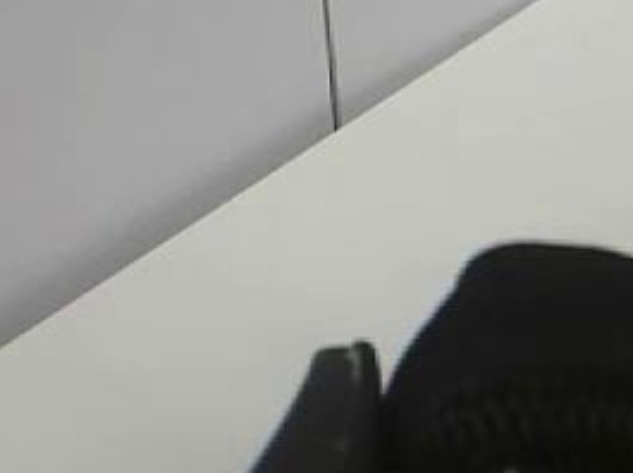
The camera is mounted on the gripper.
1. How far does the zipper at (574,428) lie from the point of view of this shot?
[A] 10.1 in
[B] 2.3 in
[C] 6.1 in
[D] 3.7 in
D
2. I want to know how far the spot at pixel (426,283) is from the camera.
[A] 32.7 in
[B] 9.5 in
[C] 5.1 in
[D] 17.6 in
D
3. Guess how far the spot at pixel (584,142) is from the lens.
[A] 38.8 in
[B] 20.1 in
[C] 10.4 in
B
4. How much is the distance from the spot at pixel (514,347) to the zipper at (574,428)?
0.4 in.
